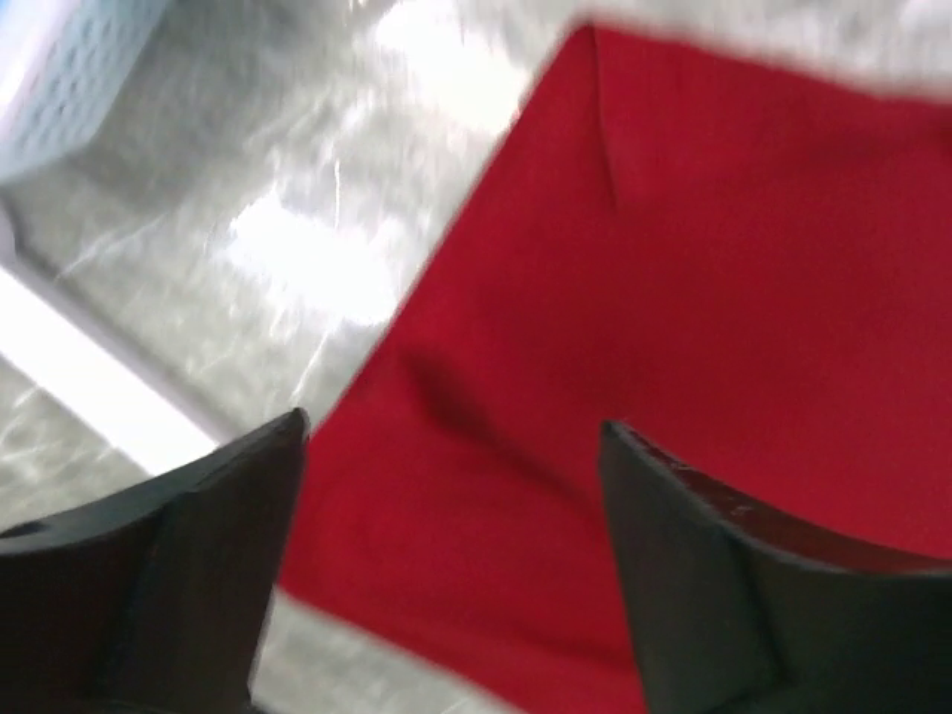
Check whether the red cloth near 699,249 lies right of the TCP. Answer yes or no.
yes
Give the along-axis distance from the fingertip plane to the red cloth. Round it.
about 0.11 metres
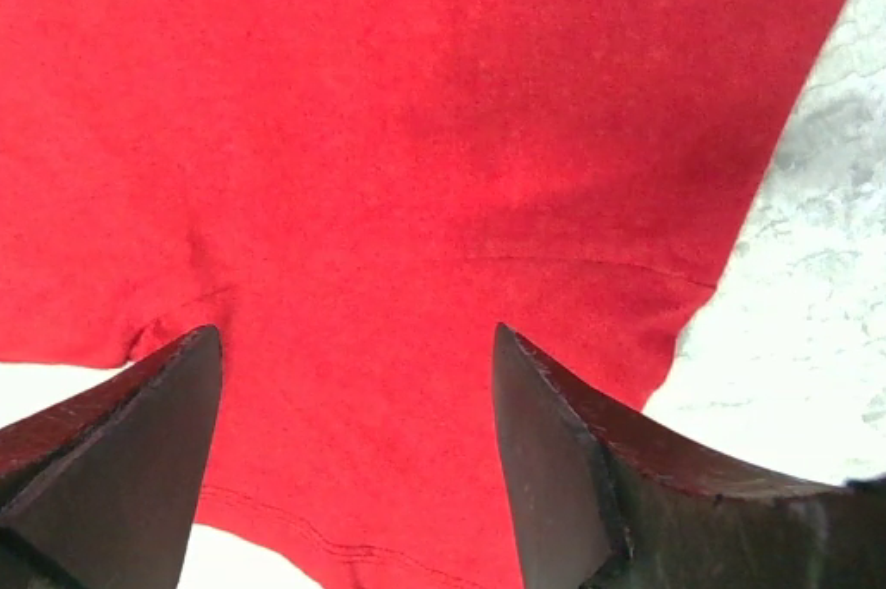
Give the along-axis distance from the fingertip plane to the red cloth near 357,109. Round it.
about 0.09 metres
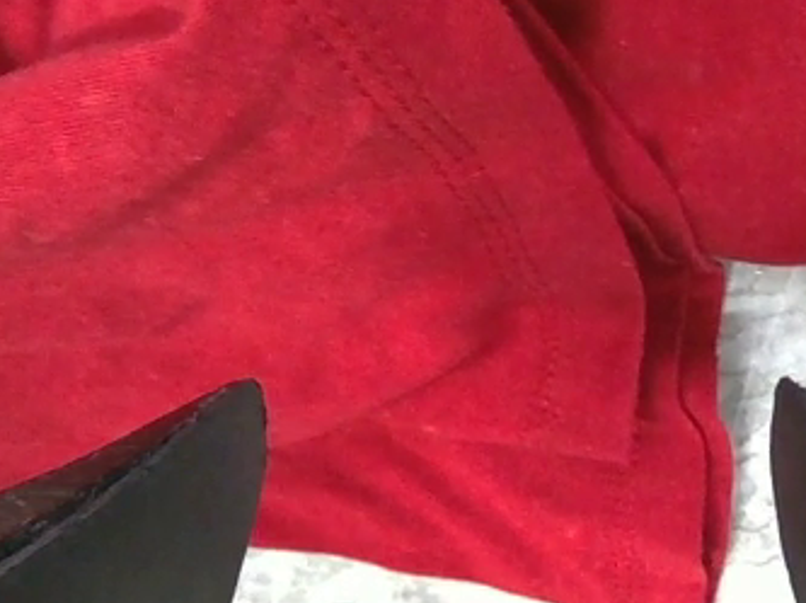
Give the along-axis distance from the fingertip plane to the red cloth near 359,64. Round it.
about 0.03 metres
